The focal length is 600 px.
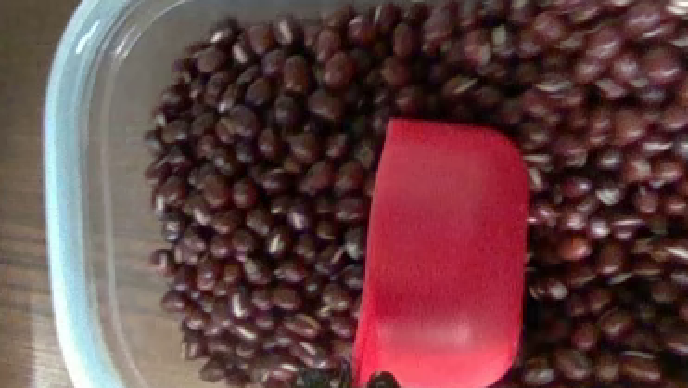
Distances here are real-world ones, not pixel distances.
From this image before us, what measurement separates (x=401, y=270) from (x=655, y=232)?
2.00 inches

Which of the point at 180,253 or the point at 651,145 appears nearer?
the point at 651,145

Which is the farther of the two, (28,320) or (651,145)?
(28,320)

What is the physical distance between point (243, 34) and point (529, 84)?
0.065m

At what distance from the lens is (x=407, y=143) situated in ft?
0.381

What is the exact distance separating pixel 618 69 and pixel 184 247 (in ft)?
0.344

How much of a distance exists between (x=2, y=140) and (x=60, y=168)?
140 mm

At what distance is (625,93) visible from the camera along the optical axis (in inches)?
4.42

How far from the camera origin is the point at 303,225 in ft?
0.451

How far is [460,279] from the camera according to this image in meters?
0.108

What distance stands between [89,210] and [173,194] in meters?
0.019

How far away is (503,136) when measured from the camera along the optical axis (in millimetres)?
119

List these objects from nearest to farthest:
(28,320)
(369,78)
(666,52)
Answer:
(666,52)
(369,78)
(28,320)

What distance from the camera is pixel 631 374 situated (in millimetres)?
119

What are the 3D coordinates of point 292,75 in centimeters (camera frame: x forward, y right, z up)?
(13.3, -1.1, 2.6)

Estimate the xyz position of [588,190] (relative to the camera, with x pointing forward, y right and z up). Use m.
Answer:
(0.118, 0.048, 0.001)

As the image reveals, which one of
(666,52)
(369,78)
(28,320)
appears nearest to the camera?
(666,52)

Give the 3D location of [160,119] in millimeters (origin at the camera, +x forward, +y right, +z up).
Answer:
(147, -45, 18)

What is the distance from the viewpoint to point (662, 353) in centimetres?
11.7

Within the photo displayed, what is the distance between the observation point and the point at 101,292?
0.461ft

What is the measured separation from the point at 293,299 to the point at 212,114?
4.8cm

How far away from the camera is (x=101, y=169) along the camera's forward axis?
5.54 inches

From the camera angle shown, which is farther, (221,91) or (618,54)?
(221,91)
